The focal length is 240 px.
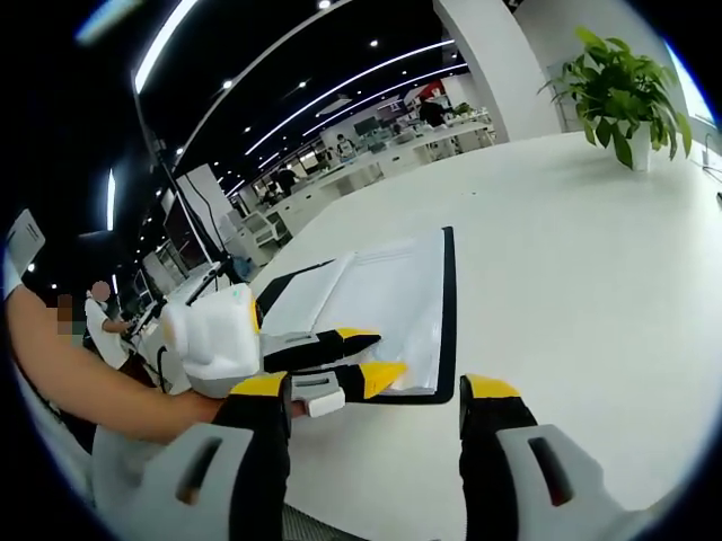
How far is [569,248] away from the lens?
0.739ft

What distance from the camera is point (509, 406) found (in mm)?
68

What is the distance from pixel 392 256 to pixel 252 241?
344.0cm

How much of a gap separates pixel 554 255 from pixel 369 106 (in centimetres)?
676.7

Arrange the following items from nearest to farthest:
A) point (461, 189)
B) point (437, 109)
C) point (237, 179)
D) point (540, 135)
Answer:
1. point (461, 189)
2. point (540, 135)
3. point (437, 109)
4. point (237, 179)

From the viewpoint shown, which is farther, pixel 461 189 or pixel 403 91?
pixel 403 91

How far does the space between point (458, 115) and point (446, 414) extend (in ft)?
19.269

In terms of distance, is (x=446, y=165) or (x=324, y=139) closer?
(x=446, y=165)

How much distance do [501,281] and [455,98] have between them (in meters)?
7.050

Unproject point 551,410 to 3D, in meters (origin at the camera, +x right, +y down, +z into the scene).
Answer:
(0.134, 0.101, 0.116)

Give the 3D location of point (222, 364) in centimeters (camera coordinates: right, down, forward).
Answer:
(-9.8, 5.9, 12.8)

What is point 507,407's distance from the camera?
67mm

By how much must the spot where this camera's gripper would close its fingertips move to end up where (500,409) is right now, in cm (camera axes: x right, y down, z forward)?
(4.3, -1.3, -5.8)

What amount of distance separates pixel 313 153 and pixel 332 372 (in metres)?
6.300

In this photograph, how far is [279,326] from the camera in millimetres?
396

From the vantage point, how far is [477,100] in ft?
15.450

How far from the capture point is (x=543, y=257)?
24.1cm

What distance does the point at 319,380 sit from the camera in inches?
6.87

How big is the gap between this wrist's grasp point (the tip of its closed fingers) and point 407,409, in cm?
8.5

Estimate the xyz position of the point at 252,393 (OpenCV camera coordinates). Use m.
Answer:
(-0.048, 0.048, 0.080)

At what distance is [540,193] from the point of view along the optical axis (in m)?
0.357

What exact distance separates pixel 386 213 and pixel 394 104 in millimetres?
4967

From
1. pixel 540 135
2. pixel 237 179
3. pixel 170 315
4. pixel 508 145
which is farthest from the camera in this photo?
pixel 237 179

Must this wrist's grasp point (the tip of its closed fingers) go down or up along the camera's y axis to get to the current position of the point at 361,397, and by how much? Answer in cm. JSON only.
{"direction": "down", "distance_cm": 3.9}

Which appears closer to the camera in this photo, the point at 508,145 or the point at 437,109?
the point at 508,145

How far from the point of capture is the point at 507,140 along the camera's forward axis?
2.034 metres

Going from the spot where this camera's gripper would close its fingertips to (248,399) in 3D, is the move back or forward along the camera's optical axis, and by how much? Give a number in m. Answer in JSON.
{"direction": "back", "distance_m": 0.050}
